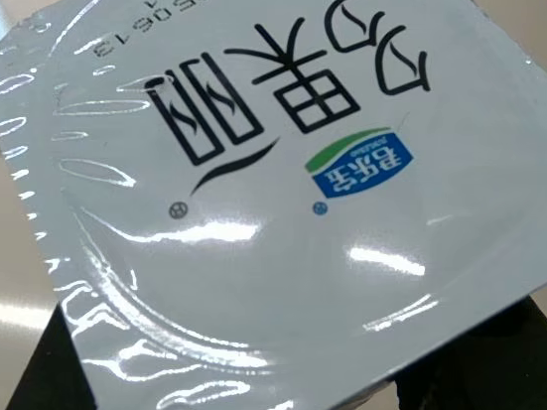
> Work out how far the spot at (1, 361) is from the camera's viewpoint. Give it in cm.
22.6 cm
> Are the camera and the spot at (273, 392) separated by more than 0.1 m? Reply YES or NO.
NO
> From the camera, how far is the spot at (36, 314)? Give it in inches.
9.2 in
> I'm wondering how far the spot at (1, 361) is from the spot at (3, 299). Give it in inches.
0.9 in
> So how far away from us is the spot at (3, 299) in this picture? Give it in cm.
23.8 cm
